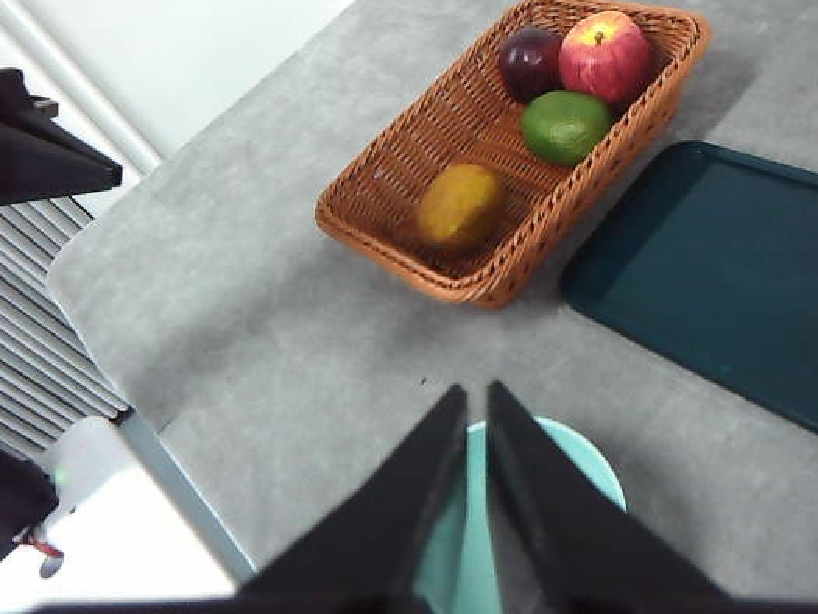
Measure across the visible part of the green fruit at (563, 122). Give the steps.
Physical span ≈ 5.6 cm
Edge pixels: (535, 153), (588, 95)
Apparent span = sqrt((588 - 535)^2 + (153 - 95)^2) = 79 px
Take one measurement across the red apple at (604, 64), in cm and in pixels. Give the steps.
Physical span ≈ 6.5 cm
Edge pixels: (592, 94), (626, 15)
Apparent span = sqrt((626 - 592)^2 + (94 - 15)^2) = 86 px
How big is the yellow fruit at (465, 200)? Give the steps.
Physical span ≈ 6.9 cm
Edge pixels: (436, 248), (485, 169)
Apparent span = sqrt((485 - 436)^2 + (248 - 169)^2) = 93 px
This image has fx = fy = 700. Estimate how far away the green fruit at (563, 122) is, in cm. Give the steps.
Depth = focal length * physical span / apparent span = 700 * 5.6 / 79 = 49.6 cm
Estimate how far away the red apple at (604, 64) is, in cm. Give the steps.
Depth = focal length * physical span / apparent span = 700 * 6.5 / 86 = 52.9 cm
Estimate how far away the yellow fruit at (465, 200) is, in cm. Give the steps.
Depth = focal length * physical span / apparent span = 700 * 6.9 / 93 = 51.9 cm
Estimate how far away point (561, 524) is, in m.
0.078
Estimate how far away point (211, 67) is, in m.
1.450
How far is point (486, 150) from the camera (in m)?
0.589
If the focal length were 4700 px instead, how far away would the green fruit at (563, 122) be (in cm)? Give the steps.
Depth = focal length * physical span / apparent span = 4700 * 5.6 / 79 = 333.2 cm
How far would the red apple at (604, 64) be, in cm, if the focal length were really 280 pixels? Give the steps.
Depth = focal length * physical span / apparent span = 280 * 6.5 / 86 = 21.2 cm
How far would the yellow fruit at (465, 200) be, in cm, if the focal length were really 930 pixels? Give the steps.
Depth = focal length * physical span / apparent span = 930 * 6.9 / 93 = 69.0 cm
